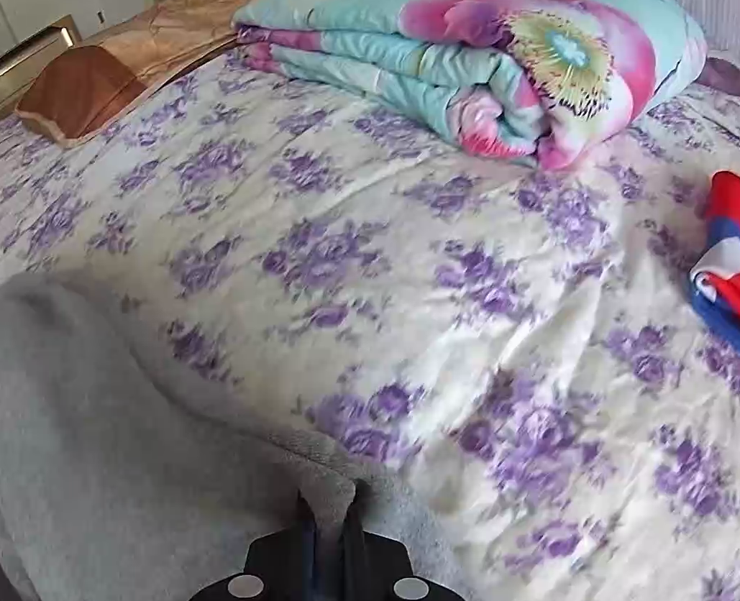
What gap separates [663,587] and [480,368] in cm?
14.4

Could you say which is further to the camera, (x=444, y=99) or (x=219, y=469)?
(x=444, y=99)

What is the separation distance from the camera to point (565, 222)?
268 millimetres

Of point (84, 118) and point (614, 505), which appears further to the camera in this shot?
point (84, 118)

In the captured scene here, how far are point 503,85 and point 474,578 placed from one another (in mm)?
298

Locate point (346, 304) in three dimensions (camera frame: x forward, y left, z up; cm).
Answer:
(23.1, 1.2, -0.2)

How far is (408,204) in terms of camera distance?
0.281 meters

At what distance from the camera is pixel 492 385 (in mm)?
208

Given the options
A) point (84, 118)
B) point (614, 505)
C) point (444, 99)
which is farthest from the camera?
point (84, 118)

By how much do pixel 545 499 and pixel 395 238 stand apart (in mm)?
163

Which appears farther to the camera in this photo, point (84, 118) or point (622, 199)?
point (84, 118)

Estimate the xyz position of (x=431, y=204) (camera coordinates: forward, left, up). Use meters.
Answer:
(0.278, -0.039, 0.062)

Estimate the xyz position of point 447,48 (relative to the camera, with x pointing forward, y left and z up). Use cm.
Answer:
(30.6, -6.4, 20.1)

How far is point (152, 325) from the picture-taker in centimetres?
24.4

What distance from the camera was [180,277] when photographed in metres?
0.266

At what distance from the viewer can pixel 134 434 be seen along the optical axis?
0.485 ft

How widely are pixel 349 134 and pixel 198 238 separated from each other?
151 mm

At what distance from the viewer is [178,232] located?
0.294 m

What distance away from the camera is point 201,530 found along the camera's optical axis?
12.6 centimetres

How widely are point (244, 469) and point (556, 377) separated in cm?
15.8

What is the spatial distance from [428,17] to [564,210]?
0.590ft

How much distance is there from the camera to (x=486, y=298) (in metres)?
0.232

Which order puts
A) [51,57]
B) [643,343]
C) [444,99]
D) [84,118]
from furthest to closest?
[51,57], [84,118], [444,99], [643,343]
